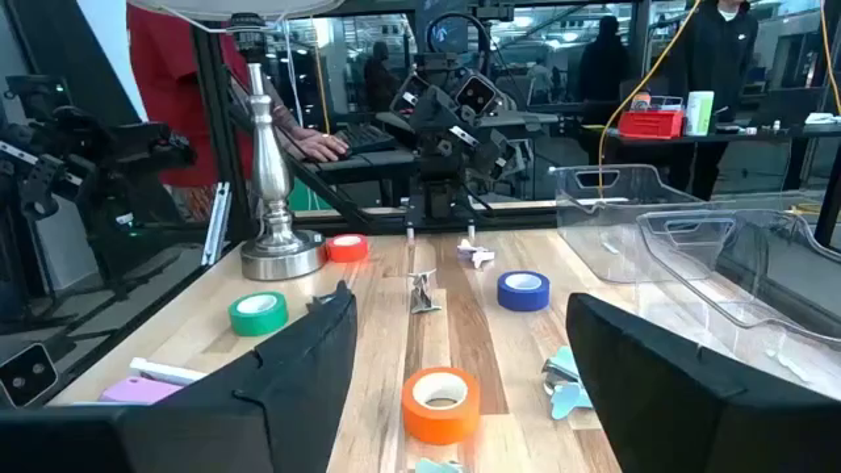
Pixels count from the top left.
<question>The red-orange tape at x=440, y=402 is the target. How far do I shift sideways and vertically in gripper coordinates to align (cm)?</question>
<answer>0.1 right, 19.2 down</answer>
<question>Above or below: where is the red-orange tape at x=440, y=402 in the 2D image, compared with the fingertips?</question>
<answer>below</answer>
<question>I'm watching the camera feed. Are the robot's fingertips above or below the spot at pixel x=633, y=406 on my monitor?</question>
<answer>above</answer>
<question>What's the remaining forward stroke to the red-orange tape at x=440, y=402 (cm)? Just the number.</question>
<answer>18.0</answer>
